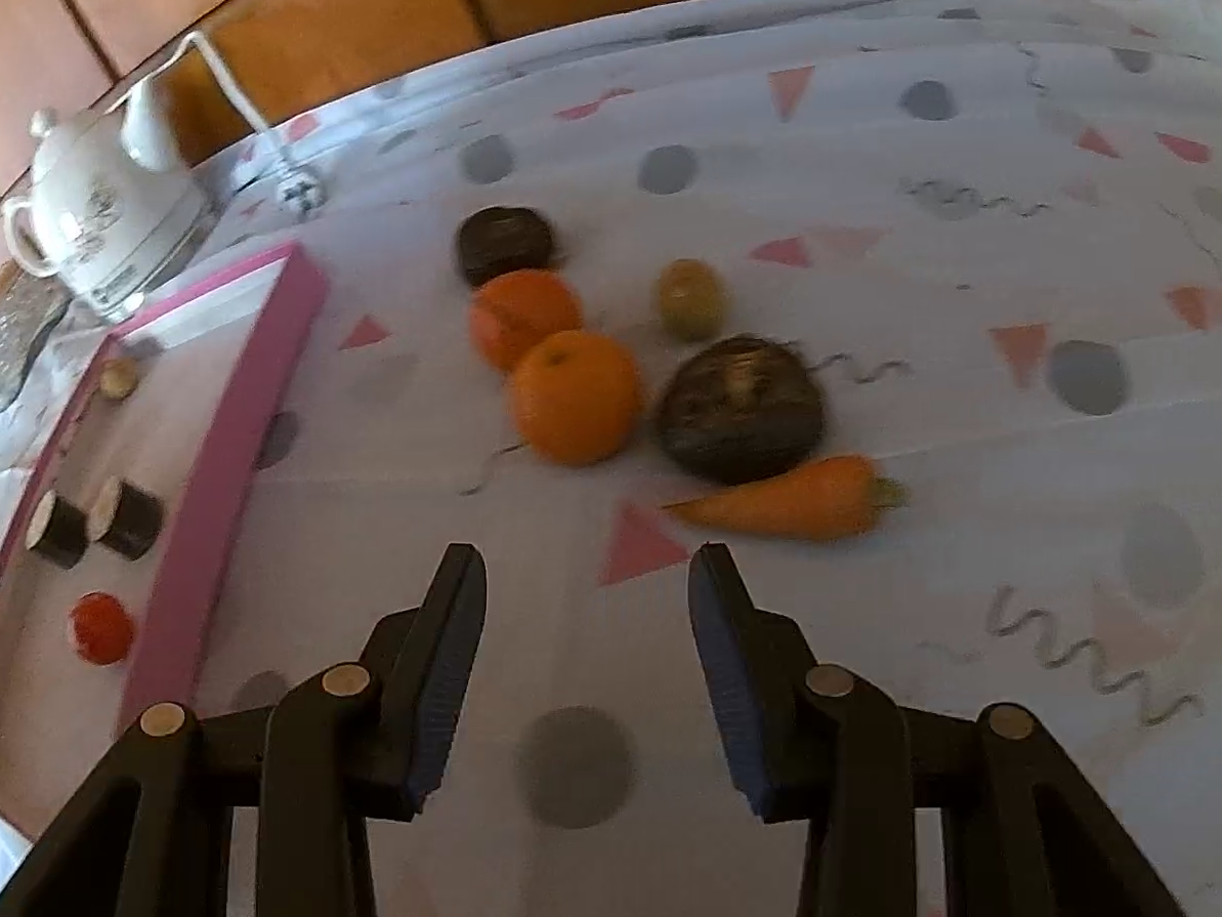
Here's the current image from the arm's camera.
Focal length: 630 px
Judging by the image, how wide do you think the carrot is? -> 0.016 m
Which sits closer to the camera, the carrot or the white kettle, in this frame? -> The carrot
